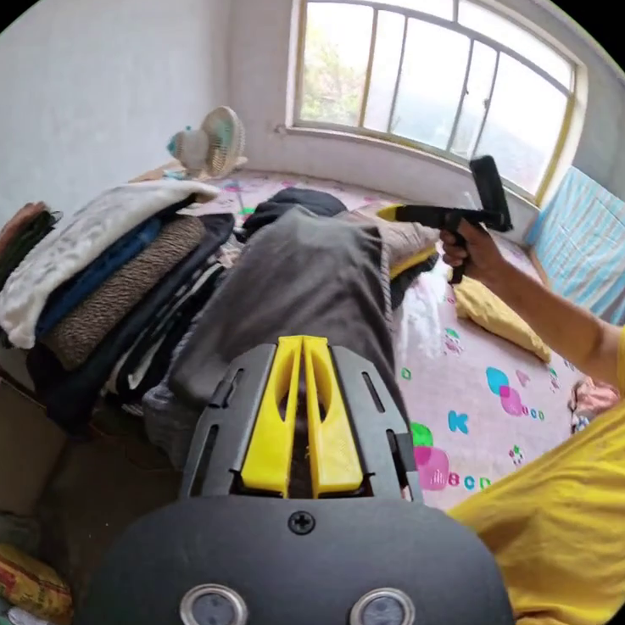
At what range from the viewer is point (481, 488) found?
0.498 m

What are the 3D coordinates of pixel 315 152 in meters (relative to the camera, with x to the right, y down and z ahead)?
(0.046, -1.505, 1.989)

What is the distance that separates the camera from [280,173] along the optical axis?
7.187ft

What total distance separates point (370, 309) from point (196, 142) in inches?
32.49

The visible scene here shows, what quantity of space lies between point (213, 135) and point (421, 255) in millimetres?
869

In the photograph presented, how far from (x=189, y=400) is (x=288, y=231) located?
274mm

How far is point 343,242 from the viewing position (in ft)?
1.179

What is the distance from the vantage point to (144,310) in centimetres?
36.0

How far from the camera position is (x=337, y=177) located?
2.108m

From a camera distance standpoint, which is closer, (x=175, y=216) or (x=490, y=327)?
(x=175, y=216)

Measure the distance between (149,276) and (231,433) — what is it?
0.406 meters

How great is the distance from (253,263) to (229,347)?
0.408 ft

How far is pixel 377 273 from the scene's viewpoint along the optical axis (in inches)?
13.69

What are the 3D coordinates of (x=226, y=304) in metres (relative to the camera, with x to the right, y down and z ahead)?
(-0.109, -0.012, 0.291)

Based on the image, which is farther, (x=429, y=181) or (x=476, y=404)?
(x=429, y=181)

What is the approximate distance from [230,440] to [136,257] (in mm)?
417

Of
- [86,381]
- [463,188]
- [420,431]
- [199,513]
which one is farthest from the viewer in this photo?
[463,188]

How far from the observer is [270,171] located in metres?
2.201

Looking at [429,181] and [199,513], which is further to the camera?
[429,181]

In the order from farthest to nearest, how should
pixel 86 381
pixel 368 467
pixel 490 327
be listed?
1. pixel 490 327
2. pixel 86 381
3. pixel 368 467

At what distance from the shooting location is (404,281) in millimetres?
908

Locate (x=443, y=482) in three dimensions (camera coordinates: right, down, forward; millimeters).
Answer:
(396, 475, 518)

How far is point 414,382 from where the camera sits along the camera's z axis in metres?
0.761
